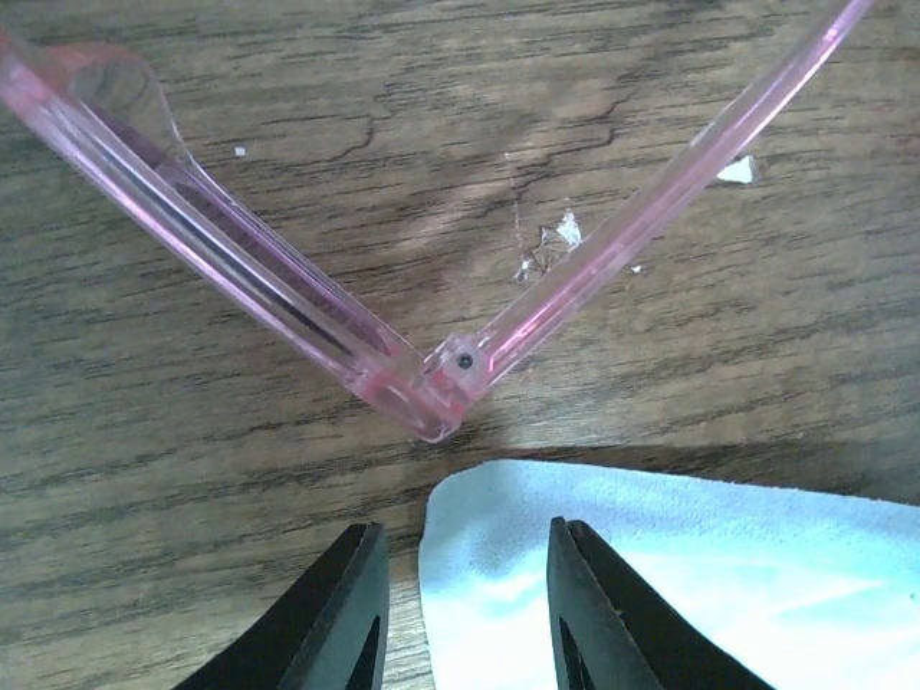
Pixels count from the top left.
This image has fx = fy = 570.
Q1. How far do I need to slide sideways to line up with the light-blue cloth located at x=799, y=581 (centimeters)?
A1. 7.4 right

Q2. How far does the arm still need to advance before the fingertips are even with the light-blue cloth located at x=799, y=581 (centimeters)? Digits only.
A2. 1.9

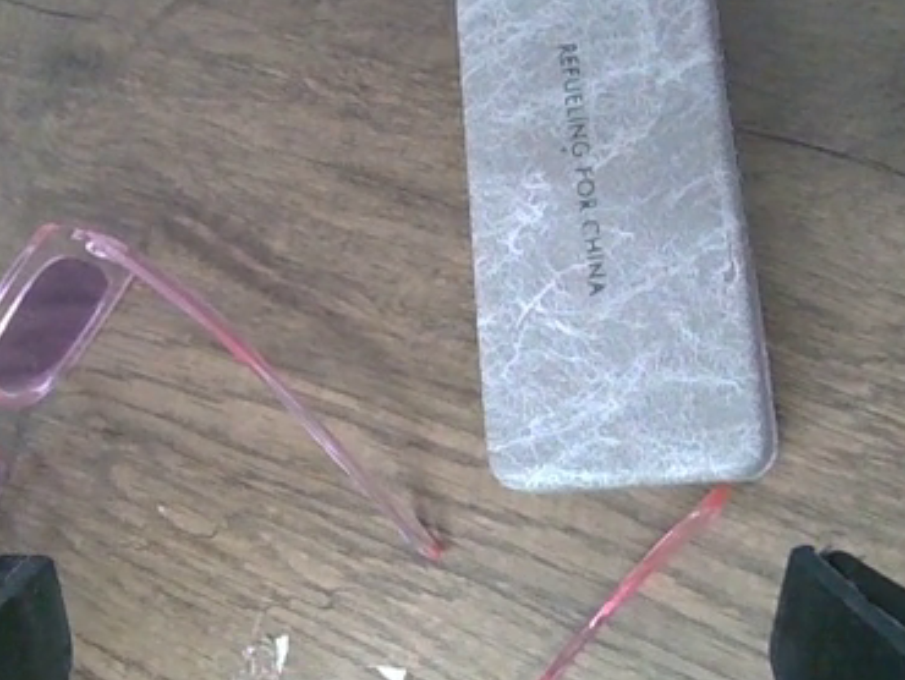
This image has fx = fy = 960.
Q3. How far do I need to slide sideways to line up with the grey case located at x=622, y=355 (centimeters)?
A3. 4.8 right

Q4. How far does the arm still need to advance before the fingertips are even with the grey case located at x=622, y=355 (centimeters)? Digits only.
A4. 12.3

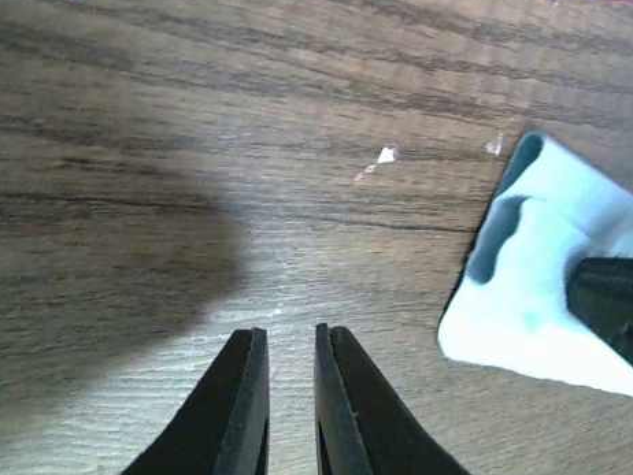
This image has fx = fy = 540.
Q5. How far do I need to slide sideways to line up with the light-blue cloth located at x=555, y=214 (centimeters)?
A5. 7.2 right

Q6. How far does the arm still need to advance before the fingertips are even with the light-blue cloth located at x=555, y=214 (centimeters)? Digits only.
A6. 5.5

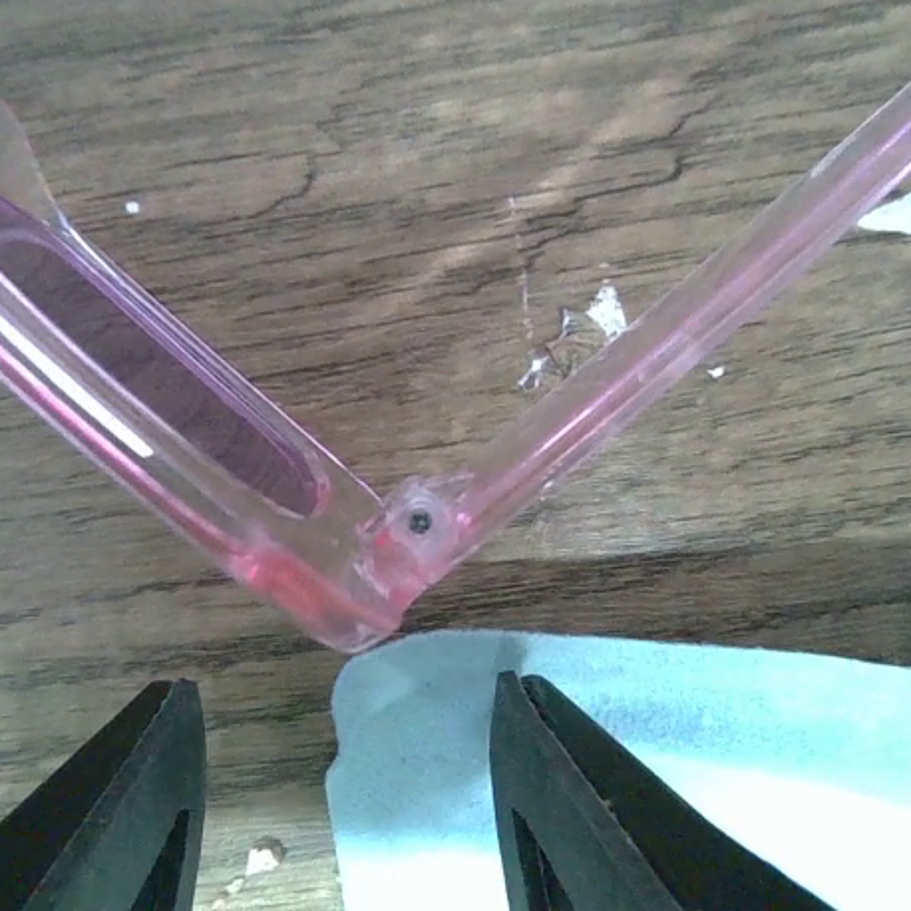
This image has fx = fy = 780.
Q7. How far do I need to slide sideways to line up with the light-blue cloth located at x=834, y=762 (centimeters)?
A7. 6.3 right

